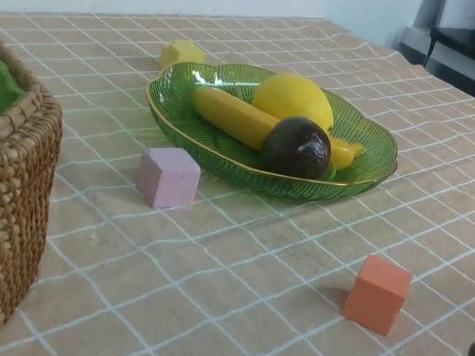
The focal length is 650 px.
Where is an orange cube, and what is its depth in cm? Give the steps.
Pixel: (379, 292)
Edge pixels: (363, 325), (392, 263)
Apparent size = √((392 − 363)² + (325 − 263)²) = 68 px
Physical size ≈ 4.9 cm
Distance from the camera = focal length × physical size ÷ apparent size = 650 × 4.9 ÷ 68 = 46.8 cm
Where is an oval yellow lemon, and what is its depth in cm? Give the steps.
Pixel: (289, 97)
Edge pixels: (256, 87), (331, 109)
Apparent size = √((331 − 256)² + (109 − 87)²) = 78 px
Physical size ≈ 7.6 cm
Distance from the camera = focal length × physical size ÷ apparent size = 650 × 7.6 ÷ 78 = 63.3 cm
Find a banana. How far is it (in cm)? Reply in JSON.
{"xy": [234, 116], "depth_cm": 63.9}
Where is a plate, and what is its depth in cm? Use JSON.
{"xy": [292, 187], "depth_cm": 56.2}
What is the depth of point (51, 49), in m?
0.744
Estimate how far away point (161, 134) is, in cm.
63.7
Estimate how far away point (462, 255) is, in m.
0.598
